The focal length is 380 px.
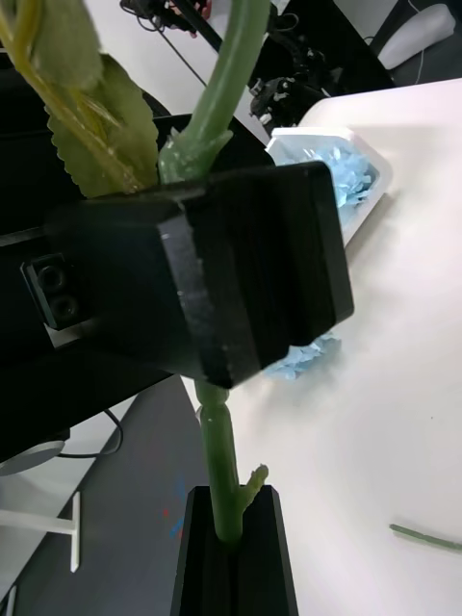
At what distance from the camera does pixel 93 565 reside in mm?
2291

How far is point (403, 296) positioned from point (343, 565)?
319mm

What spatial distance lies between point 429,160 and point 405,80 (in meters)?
1.713

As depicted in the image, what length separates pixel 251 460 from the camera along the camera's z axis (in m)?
0.571

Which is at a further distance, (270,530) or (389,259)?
(389,259)

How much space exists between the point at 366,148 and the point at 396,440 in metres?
0.394

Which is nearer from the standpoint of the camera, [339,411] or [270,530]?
[270,530]

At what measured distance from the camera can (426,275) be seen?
47.0cm

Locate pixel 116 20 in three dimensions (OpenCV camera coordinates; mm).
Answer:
(-548, -1452, 1879)

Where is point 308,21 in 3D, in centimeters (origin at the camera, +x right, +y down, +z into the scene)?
(19.8, -69.1, 89.7)

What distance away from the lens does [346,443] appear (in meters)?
0.458

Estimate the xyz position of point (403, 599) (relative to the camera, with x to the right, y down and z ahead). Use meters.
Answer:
(0.163, 0.267, 0.344)

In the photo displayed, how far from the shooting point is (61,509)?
9.674 ft

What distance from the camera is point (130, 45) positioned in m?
1.946

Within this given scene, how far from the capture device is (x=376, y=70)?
1001 millimetres

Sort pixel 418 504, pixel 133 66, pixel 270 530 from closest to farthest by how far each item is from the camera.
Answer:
pixel 270 530, pixel 418 504, pixel 133 66

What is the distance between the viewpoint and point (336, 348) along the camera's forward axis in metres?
0.534

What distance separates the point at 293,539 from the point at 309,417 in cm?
15.0

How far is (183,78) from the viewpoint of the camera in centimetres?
209.9

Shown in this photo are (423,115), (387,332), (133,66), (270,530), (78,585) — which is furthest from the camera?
(78,585)

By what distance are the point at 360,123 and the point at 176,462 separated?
1.882m

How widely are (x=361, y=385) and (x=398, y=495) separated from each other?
0.132 meters

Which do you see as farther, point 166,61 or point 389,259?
point 166,61
